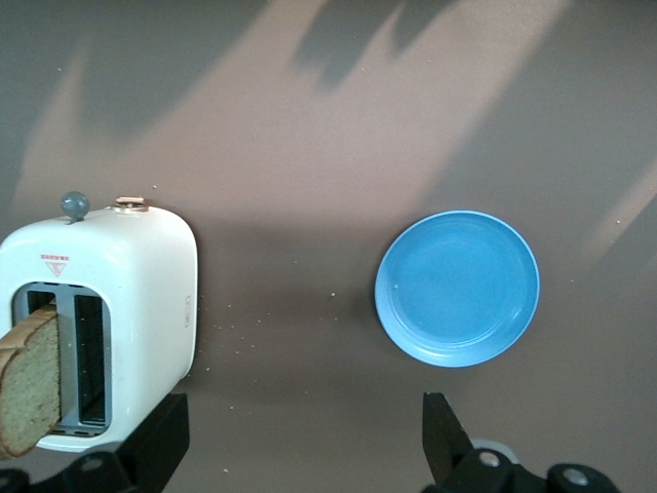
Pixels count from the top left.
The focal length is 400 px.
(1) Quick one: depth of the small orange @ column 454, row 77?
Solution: small orange not found
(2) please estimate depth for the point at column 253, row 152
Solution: ~0.479 metres
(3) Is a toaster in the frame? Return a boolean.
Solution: true
